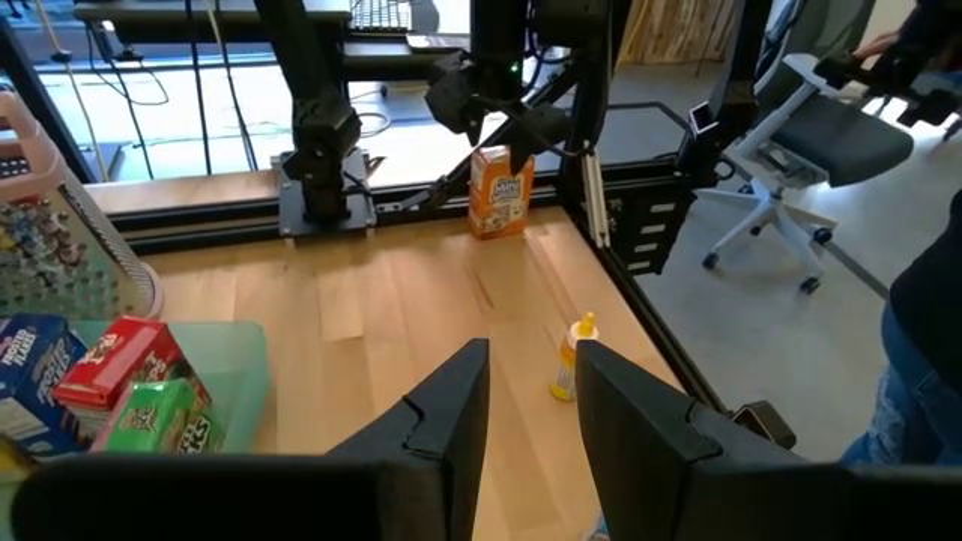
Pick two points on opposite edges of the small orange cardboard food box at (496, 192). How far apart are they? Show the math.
Actual size ~ 8.2 cm
Opposite edges: (471, 191), (530, 194)
Apparent size = sqrt((530 - 471)**2 + (194 - 191)**2) = 59 px
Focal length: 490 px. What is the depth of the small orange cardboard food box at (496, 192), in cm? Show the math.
Distance = focal length * actual size / apparent size = 490 * 8.2 / 59 = 68.1 cm
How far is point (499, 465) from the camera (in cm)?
45.8
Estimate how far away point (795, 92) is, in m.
1.540
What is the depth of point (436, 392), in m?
0.077
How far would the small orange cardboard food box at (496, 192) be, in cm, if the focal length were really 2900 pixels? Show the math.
Distance = focal length * actual size / apparent size = 2900 * 8.2 / 59 = 403.1 cm
